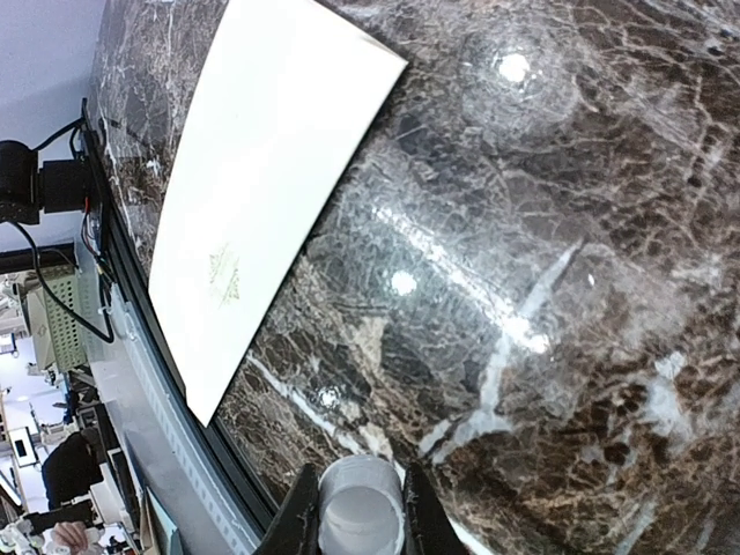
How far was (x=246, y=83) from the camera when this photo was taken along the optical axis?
0.14 metres

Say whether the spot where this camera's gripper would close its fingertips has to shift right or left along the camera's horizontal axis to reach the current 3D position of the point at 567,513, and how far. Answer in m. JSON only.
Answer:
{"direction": "right", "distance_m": 0.050}

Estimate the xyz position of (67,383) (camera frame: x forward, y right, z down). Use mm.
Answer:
(2741, -2545, 916)

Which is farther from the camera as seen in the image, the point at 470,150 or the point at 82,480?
the point at 82,480

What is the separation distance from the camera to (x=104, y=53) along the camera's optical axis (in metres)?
0.35

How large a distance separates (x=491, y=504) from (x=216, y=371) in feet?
0.48

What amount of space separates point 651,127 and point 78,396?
149.49 inches

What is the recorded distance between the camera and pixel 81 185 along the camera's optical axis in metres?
0.36

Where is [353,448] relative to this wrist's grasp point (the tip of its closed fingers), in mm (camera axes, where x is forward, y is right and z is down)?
(33, -2, 6)

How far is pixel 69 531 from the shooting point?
0.54m

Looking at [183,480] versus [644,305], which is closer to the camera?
[644,305]

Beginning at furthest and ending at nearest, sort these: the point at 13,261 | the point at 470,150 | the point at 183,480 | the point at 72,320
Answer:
the point at 72,320 > the point at 13,261 > the point at 183,480 > the point at 470,150

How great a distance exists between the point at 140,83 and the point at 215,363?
0.709 ft

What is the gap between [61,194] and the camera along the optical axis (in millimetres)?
347

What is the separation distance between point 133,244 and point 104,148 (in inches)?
6.00

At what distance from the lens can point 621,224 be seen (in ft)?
0.21

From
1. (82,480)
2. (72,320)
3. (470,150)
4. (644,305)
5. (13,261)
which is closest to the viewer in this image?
(644,305)

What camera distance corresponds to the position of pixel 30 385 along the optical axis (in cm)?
267.7

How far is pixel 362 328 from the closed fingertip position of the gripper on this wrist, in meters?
0.04

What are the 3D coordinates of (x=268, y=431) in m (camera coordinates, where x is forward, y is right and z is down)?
(0.167, -0.041, 0.069)

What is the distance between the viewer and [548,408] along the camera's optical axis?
3.08 inches

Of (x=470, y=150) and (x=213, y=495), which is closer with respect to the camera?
(x=470, y=150)

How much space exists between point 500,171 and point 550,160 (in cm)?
1.2

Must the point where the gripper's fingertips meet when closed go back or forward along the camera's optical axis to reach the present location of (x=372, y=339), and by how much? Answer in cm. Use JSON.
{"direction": "forward", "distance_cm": 1.9}

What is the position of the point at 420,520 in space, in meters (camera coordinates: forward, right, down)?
(0.067, 0.012, 0.047)

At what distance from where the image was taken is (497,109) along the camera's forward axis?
3.02 inches

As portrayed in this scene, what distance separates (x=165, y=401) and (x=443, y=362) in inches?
9.96
